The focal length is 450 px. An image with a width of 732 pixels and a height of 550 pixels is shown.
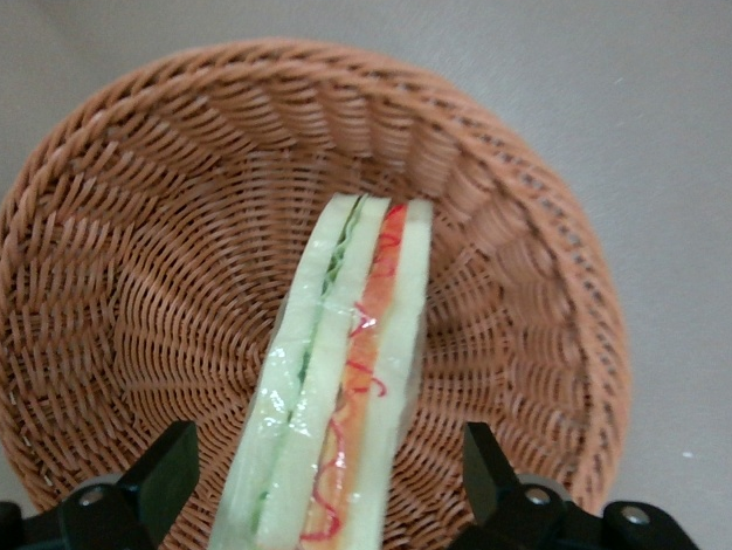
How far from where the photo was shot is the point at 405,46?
215 millimetres

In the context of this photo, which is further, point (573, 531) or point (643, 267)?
point (643, 267)

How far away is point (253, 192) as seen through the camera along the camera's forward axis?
8.91 inches

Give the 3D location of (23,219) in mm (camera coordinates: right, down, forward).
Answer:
(-151, -24, 200)

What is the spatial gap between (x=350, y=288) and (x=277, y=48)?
93 mm

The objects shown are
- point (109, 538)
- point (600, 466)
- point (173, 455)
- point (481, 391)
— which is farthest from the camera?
point (481, 391)

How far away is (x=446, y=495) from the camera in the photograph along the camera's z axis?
0.239 metres

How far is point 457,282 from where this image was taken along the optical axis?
0.726 ft

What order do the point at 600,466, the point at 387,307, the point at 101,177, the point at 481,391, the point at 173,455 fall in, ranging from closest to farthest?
the point at 173,455
the point at 387,307
the point at 600,466
the point at 101,177
the point at 481,391

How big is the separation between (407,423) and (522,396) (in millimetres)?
69

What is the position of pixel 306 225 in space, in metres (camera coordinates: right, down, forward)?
(-0.029, -0.025, 0.227)

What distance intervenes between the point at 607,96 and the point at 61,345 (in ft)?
0.975

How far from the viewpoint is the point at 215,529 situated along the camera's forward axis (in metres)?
0.139

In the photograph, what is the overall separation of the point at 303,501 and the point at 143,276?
0.159 meters

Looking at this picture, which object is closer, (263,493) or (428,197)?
(263,493)

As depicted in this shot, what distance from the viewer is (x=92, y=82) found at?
0.777 ft

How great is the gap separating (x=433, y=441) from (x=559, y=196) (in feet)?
0.464

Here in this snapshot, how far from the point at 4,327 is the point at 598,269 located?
26.5cm

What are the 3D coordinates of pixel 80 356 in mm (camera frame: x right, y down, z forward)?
(-154, 44, 243)

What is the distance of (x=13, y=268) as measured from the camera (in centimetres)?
20.8

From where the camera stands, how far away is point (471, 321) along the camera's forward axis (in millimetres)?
223

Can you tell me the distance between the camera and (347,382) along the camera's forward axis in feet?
0.500

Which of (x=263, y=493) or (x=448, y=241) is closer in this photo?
(x=263, y=493)
